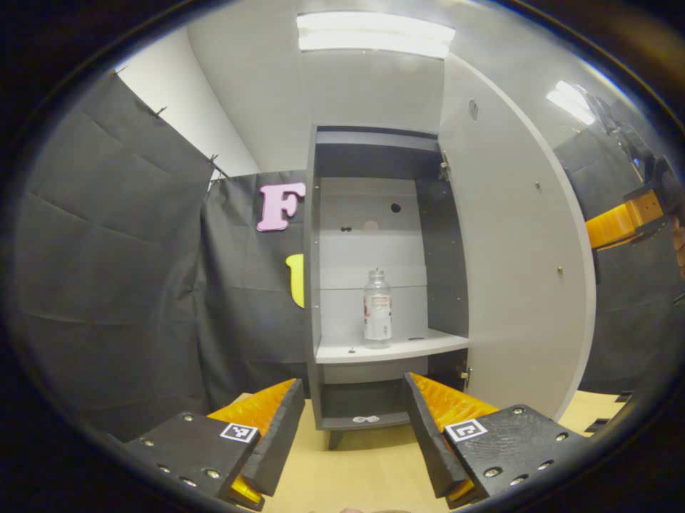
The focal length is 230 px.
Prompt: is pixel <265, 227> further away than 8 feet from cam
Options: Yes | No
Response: No

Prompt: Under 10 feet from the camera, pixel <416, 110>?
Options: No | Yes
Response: Yes

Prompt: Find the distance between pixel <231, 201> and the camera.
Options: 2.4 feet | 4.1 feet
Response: 4.1 feet

